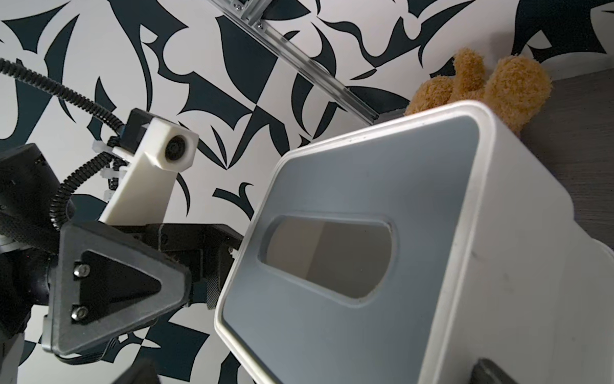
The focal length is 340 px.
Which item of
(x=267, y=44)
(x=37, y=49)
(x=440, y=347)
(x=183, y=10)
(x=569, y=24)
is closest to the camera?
(x=440, y=347)

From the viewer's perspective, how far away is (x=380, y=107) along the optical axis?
0.916 meters

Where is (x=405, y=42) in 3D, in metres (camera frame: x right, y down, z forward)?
(0.192, -0.272, 0.652)

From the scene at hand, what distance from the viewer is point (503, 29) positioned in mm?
528

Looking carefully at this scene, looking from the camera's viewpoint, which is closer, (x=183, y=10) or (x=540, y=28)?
(x=540, y=28)

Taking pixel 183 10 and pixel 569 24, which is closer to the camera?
pixel 569 24

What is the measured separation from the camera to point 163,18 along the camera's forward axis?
0.720 meters

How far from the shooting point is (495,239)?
0.106 metres

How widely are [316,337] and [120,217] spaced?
171 mm

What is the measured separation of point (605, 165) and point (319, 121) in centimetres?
60.6

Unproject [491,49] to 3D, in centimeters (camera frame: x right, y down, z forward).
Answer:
(31.7, -23.0, 57.3)

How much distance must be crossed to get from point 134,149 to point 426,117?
20.7 cm

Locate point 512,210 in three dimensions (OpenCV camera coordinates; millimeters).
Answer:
(68, 6, 111)

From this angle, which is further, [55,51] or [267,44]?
[267,44]

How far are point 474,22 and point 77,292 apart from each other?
2.003ft

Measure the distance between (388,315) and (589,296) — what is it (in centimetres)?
9.9

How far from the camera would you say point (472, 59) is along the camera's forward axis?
51.4 cm

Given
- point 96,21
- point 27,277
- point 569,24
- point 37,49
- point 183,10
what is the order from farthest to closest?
point 183,10, point 96,21, point 37,49, point 569,24, point 27,277

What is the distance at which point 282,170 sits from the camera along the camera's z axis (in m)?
0.230

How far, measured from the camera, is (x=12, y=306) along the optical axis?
0.272 m

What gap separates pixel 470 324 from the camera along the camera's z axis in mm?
100

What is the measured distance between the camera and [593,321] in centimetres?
14.4

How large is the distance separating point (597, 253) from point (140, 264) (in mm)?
226
